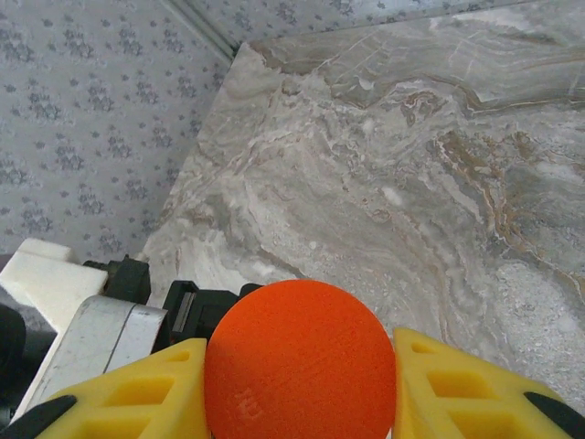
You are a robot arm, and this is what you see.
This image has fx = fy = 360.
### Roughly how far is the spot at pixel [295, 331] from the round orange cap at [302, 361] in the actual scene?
7 millimetres

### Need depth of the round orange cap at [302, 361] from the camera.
79 millimetres

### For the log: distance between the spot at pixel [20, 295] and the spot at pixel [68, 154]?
591 millimetres

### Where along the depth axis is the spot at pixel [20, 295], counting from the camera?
107 millimetres

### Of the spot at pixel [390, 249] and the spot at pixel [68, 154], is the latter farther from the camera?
Yes

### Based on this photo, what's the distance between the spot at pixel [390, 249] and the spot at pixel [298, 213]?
142 millimetres

